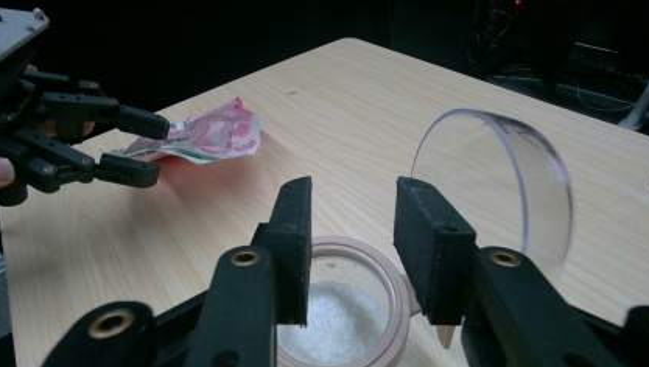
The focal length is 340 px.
Input: How far is it from the surface at x=83, y=145 over to the surface at x=514, y=100?
Output: Estimated: 58.7 cm.
Input: What depth would a depth sensor at the camera report for the surface at x=294, y=24?
Output: 123.6 cm or so.
Input: What's the camera's distance to the surface at x=83, y=145?
Output: Roughly 45.3 cm.
Input: Taking 10 cm as the threshold, is the surface at x=472, y=291 beyond it from the camera? Reply YES or NO.
Output: NO
Input: The surface at x=109, y=157 or the surface at x=375, y=310: which one is farther away from the camera?
Output: That's the surface at x=109, y=157.
Input: how far away is the surface at x=514, y=100 from the camera in this shot
Output: Depth: 45.8 cm.
Input: Estimate the real-world distance between the surface at x=375, y=310 and the surface at x=109, y=157.
Output: Looks like 21.3 cm.
